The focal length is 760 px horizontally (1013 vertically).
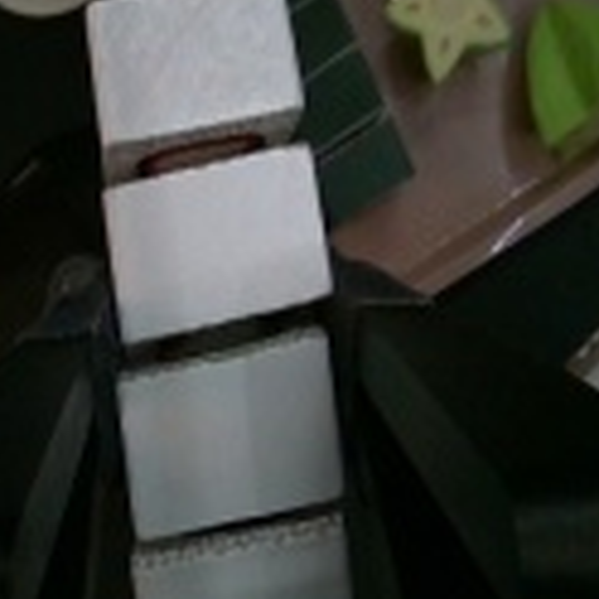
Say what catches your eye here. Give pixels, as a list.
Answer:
- white sushi roll (205, 74)

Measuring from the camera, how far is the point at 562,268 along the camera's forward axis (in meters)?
0.341

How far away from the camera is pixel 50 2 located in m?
0.341

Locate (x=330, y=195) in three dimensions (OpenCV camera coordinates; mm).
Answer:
(12, -33, 319)

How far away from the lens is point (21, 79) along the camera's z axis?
34.3cm

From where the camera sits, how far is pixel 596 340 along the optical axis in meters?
0.339

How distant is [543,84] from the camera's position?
32.4cm

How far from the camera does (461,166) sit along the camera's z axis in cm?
33.8

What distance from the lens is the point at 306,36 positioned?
1.053 ft

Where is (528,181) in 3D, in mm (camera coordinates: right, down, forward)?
(96, -39, 339)

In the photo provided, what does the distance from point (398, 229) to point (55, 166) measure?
0.156 meters

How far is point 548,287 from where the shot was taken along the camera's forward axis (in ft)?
1.117
